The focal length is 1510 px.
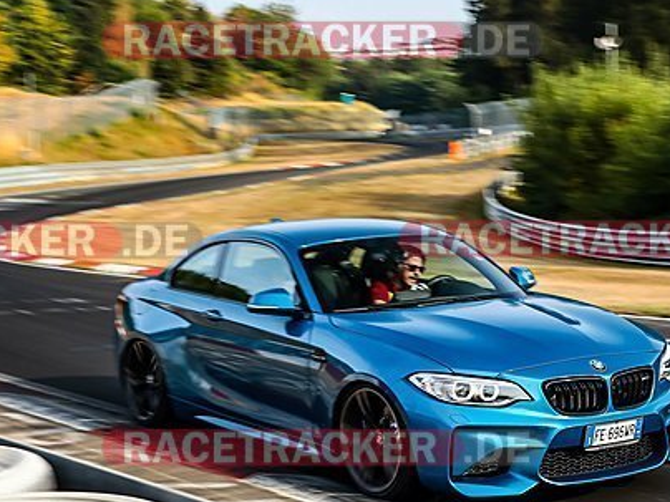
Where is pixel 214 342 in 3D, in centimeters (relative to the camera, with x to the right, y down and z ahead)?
(-74, 56, 928)

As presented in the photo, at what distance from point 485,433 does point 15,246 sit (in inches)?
884

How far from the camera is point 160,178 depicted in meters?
62.0

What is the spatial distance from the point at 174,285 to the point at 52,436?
170 cm

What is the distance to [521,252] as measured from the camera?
32629 millimetres

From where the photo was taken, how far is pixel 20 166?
57.3 metres

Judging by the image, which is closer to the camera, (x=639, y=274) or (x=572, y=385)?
(x=572, y=385)

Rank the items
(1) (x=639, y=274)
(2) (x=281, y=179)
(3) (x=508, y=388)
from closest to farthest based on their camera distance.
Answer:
(3) (x=508, y=388), (1) (x=639, y=274), (2) (x=281, y=179)

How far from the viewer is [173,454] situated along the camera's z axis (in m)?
8.74

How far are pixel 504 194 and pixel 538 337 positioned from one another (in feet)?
113

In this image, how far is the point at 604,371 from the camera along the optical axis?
7772 mm

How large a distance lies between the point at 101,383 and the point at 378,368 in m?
4.87

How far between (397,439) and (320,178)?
158 ft

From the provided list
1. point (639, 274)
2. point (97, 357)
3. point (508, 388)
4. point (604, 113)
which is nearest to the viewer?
point (508, 388)

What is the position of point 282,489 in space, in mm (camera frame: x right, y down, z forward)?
(-276, 1261, 7930)

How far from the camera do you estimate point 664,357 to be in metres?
8.24

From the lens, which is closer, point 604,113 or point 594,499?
point 594,499

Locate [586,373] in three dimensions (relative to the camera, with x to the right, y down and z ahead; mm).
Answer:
(1285, 628, 7719)

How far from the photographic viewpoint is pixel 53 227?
3371 centimetres

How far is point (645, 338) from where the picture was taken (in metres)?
8.28

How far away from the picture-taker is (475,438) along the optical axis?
24.8 ft

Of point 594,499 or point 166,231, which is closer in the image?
point 594,499

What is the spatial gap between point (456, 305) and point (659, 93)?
2588 cm
